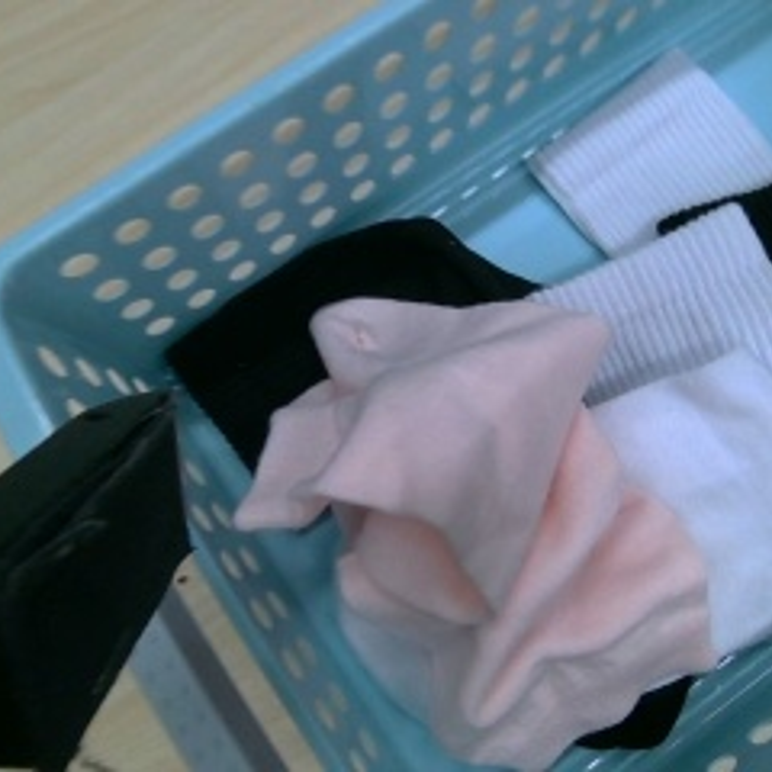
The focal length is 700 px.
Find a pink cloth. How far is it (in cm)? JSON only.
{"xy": [522, 570], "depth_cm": 16.4}
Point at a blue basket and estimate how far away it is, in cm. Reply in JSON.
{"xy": [390, 130], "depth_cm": 20.1}
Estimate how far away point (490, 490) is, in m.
0.155
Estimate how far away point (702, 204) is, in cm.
22.0
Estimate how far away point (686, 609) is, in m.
0.182
